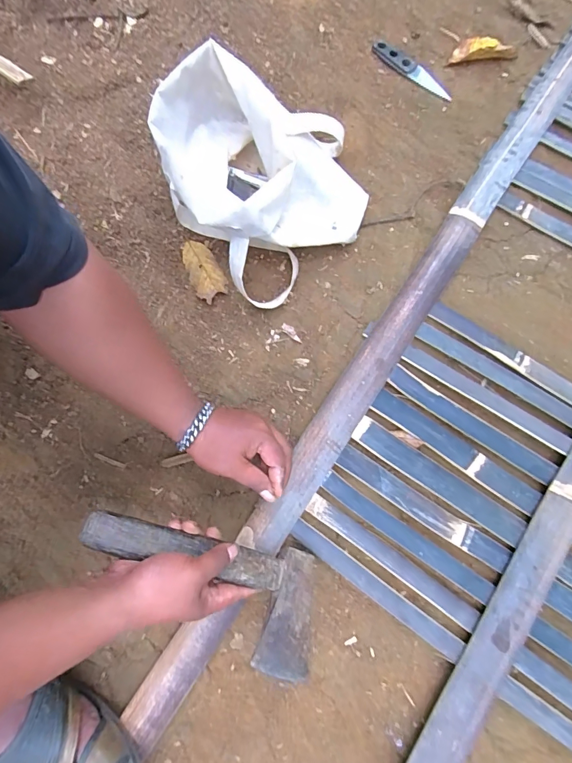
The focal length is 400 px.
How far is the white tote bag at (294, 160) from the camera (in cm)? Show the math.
Edge pixels: (186, 57), (351, 243)
Real span ~ 33.4 cm
Apparent span = sqrt((351 - 186)**2 + (243 - 57)**2) = 249 px
Depth = focal length * real span / apparent span = 400 * 33.4 / 249 = 53.7 cm
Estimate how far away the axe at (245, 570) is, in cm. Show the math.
Edge pixels: (79, 540), (312, 586)
Real span ~ 24.6 cm
Apparent span = sqrt((312 - 79)**2 + (586 - 540)**2) = 237 px
Depth = focal length * real span / apparent span = 400 * 24.6 / 237 = 41.5 cm
